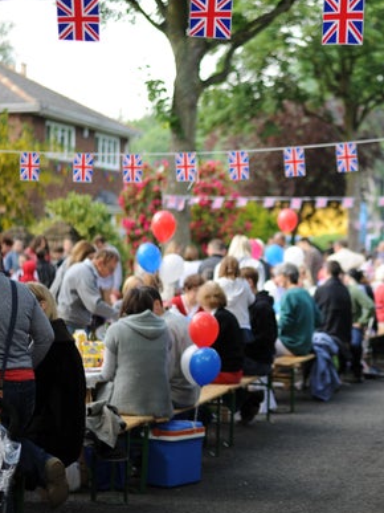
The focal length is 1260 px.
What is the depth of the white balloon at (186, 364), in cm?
1078.1
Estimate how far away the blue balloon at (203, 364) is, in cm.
1068.8
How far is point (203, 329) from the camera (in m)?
11.625
